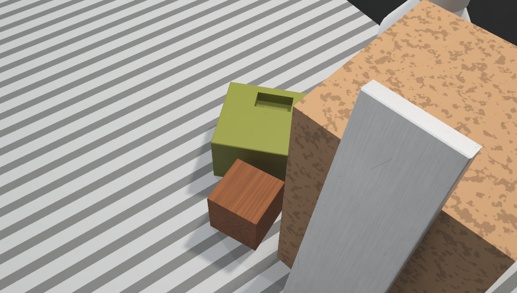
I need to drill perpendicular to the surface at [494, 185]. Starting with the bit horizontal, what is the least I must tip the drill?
90 degrees

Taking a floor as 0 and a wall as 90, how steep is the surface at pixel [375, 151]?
77 degrees

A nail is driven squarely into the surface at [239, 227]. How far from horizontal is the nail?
0 degrees

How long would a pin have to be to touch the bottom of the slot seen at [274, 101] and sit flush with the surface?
1 cm

